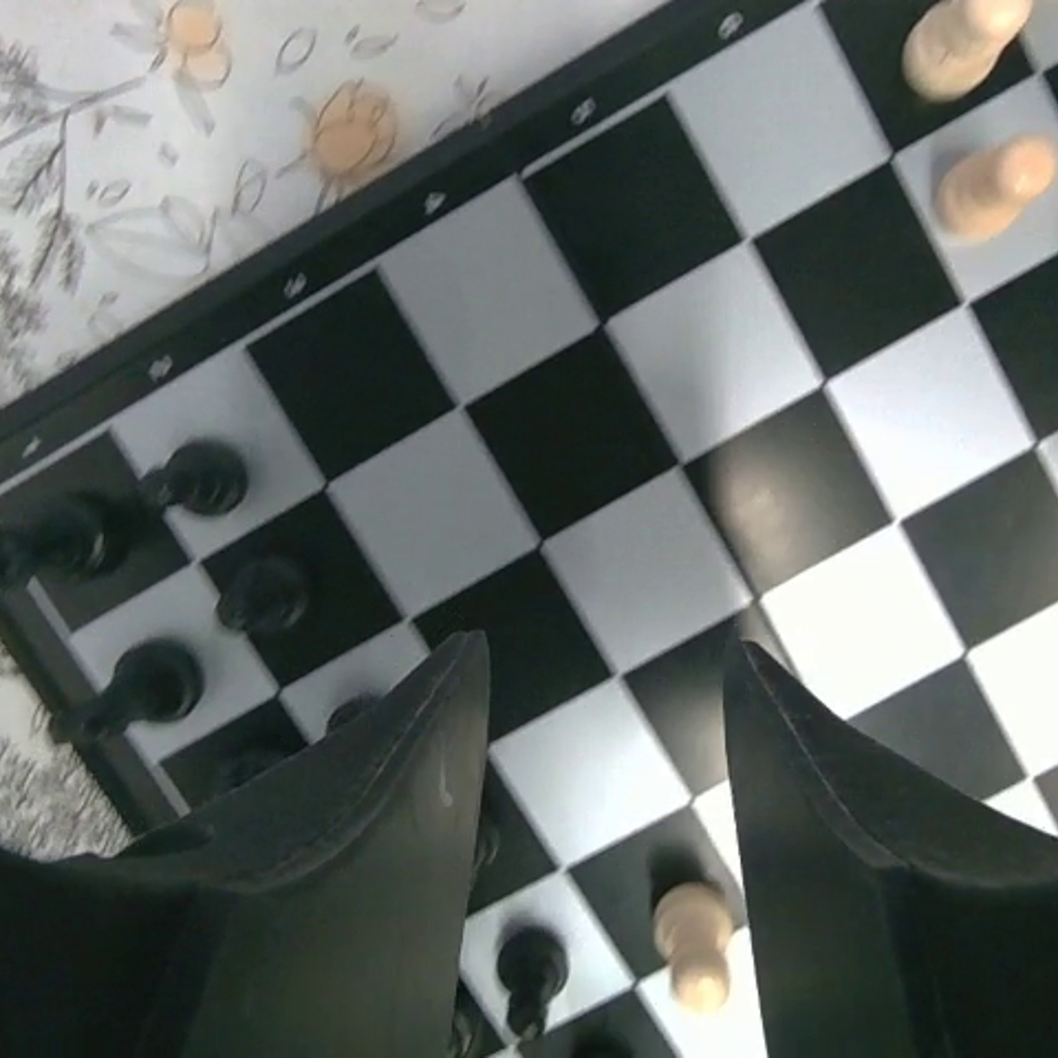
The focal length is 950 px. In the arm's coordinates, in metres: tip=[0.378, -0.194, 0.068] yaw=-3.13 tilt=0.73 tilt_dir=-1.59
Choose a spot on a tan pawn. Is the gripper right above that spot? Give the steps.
Tan pawn: at (999, 177)
Where the gripper would land: (608, 600)
Gap right in the image ≈ 0.066 m
Gap up in the image ≈ 0.078 m
Image right, in the arm's axes = (cos(yaw), sin(yaw)) = (cos(-3.13), sin(-3.13)) = (-1.000, -0.012)
Image up, in the arm's axes = (-sin(yaw), cos(yaw)) = (0.012, -1.000)
Move = gap right × image right + gap up × image up = 0.066 × (-1.000, -0.012) + 0.078 × (0.012, -1.000) = (-0.065, -0.079) m
Target = tip + move = (0.378, -0.194) + (-0.065, -0.079) = (0.313, -0.273) m
Length of the move = √((-0.065)² + (-0.079)²) = 0.102 m
Lined up (within 0.02 m)? 0.102 ≥ 0.02, so no
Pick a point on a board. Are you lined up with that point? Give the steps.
Board: at (649, 413)
Where the gripper would land: (608, 600)
Gap right in the image ≈ 0.008 m
Gap up in the image ≈ 0.038 m
Image right, in the arm's axes = (cos(yaw), sin(yaw)) = (cos(-3.13), sin(-3.13)) = (-1.000, -0.012)
Image up, in the arm's axes = (-sin(yaw), cos(yaw)) = (0.012, -1.000)
Move = gap right × image right + gap up × image up = 0.008 × (-1.000, -0.012) + 0.038 × (0.012, -1.000) = (-0.008, -0.038) m
Target = tip + move = (0.378, -0.194) + (-0.008, -0.038) = (0.370, -0.232) m
Length of the move = √((-0.008)² + (-0.038)²) = 0.039 m
Lined up (within 0.02 m)? 0.039 ≥ 0.02, so no
